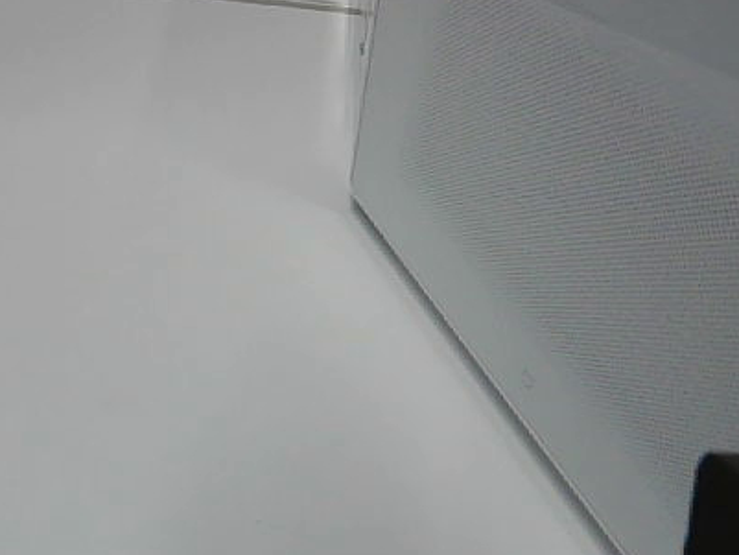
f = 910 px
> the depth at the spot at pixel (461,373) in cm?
The spot at pixel (461,373) sits about 45.0 cm away.
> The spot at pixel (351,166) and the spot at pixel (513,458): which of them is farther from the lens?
The farther one is the spot at pixel (351,166).
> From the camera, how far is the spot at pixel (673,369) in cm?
I'd estimate 32.8 cm.
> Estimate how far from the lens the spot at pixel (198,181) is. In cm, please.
That's 52.9 cm.
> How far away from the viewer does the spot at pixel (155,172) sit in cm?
Estimated at 53.2 cm.
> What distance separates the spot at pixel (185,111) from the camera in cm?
The spot at pixel (185,111) sits about 57.5 cm away.
